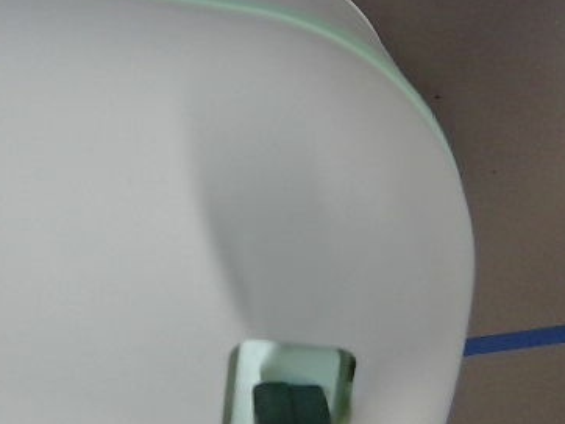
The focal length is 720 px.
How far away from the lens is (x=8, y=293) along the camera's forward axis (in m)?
0.14

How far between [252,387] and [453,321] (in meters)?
0.04

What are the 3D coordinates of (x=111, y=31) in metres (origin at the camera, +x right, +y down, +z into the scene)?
(-0.033, -0.035, 0.135)

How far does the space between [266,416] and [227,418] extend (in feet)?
0.04

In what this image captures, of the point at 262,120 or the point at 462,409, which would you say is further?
the point at 462,409

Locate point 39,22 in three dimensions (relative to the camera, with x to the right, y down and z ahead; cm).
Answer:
(-4.7, -3.7, 13.5)

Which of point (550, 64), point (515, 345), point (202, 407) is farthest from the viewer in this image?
point (515, 345)

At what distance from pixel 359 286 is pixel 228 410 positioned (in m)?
0.04

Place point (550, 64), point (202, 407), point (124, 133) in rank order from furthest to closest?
1. point (550, 64)
2. point (202, 407)
3. point (124, 133)

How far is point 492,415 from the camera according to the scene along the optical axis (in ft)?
1.25

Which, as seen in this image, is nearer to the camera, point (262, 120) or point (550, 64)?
point (262, 120)

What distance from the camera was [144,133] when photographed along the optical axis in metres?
0.13

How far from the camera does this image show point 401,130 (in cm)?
14.4

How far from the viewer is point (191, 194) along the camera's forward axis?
5.29 inches

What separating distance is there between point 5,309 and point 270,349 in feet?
0.18

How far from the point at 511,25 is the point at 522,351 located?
0.16 m

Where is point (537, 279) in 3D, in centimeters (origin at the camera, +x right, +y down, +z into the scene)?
(11.8, 3.1, 34.6)

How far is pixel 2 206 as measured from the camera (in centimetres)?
13.7

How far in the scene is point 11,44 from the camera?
0.436 feet

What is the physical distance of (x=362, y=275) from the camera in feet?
0.47

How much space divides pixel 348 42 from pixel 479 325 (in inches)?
9.53

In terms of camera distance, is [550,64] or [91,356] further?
[550,64]

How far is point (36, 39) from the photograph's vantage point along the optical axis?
13.4cm
